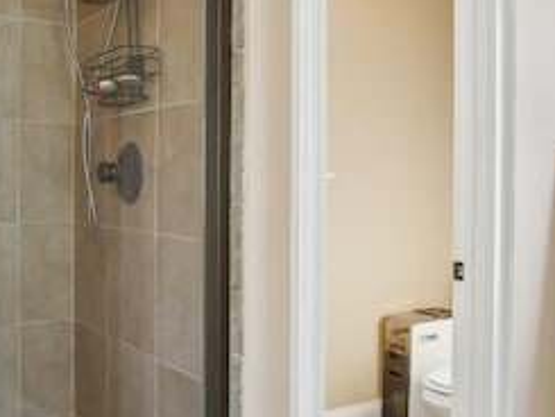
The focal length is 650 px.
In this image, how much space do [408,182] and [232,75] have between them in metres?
2.08

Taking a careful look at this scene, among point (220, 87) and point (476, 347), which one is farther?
point (476, 347)

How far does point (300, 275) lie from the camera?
1.66 metres

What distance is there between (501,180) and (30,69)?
1485mm

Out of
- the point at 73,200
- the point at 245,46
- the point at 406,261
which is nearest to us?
the point at 245,46

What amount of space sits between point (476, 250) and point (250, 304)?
89cm

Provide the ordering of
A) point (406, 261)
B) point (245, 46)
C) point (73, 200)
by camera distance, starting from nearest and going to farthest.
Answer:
point (245, 46) < point (73, 200) < point (406, 261)

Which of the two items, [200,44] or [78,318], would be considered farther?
[78,318]

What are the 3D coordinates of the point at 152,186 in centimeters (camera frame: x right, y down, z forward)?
(-36, -6, 185)

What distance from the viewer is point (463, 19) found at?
2.16 metres

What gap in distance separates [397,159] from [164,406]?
81.6 inches

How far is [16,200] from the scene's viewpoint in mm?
1861

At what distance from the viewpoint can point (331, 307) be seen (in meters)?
3.24

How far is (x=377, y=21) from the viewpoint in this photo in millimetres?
3363

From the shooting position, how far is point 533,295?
2.26m

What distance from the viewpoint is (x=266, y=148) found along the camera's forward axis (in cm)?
161

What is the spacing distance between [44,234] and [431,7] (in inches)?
101

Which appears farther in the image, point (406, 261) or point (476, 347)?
point (406, 261)

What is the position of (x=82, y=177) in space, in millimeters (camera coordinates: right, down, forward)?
(-576, -93, 1919)

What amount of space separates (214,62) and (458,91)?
3.03ft

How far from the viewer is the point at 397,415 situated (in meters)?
3.28

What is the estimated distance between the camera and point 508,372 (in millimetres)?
2148

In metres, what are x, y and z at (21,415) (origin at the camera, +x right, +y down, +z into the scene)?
(-0.78, 0.62, 1.99)
